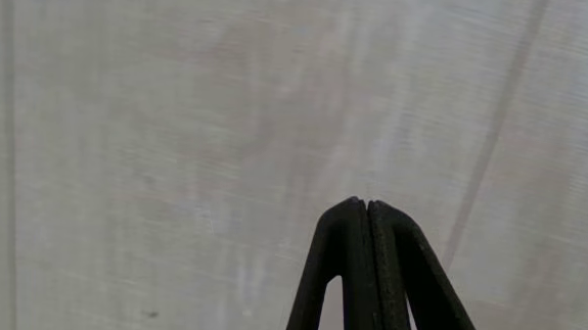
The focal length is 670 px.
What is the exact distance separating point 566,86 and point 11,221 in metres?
0.221

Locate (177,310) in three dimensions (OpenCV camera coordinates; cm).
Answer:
(-5.1, 6.3, 28.3)

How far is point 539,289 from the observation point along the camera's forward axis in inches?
10.33

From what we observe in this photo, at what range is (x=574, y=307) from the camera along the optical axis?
0.263 metres

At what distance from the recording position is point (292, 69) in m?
0.240

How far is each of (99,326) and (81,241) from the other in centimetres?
4.3

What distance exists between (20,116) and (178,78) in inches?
2.53

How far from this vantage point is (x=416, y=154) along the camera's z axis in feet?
0.810

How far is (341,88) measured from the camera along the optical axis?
0.241 m

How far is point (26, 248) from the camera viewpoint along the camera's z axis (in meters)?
0.279

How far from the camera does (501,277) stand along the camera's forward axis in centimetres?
26.2

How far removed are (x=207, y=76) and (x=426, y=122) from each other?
0.081 metres

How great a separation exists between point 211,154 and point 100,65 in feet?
0.165

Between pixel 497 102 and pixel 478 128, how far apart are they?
0.036 feet

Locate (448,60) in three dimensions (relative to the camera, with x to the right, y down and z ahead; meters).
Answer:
(0.053, -0.035, 0.234)

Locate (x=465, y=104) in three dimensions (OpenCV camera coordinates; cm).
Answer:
(6.1, -2.1, 23.9)

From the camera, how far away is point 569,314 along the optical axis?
0.868 ft

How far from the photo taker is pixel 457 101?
0.239 m
